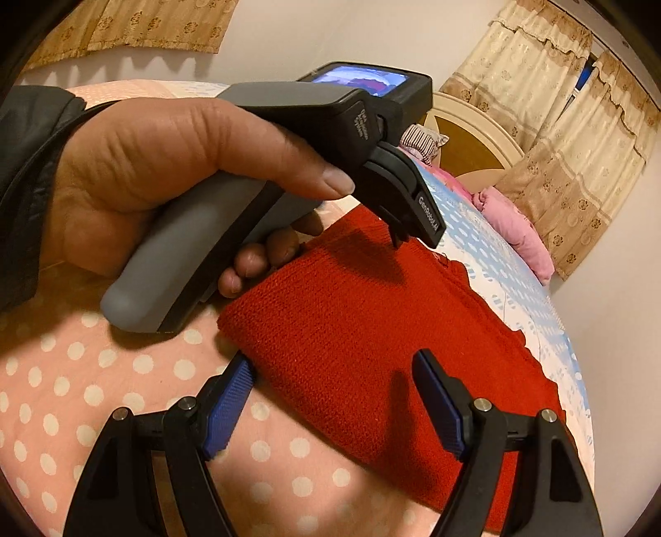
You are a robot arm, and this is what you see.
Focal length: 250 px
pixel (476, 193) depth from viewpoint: 1.360 m
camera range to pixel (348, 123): 0.075 m
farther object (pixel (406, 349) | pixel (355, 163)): pixel (406, 349)
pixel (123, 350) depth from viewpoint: 0.081 m
